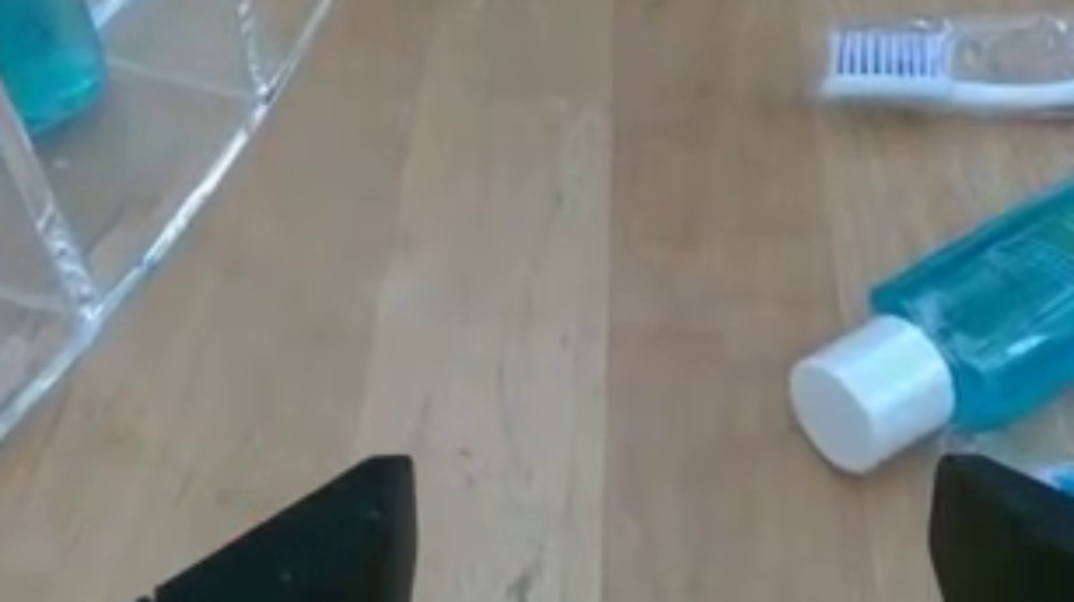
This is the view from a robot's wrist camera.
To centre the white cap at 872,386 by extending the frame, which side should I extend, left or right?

right

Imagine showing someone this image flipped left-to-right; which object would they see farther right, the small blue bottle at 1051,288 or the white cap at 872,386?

the white cap

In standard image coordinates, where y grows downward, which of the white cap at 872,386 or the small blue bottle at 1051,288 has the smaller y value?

the small blue bottle

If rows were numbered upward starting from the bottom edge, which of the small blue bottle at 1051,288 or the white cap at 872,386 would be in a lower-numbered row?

the white cap

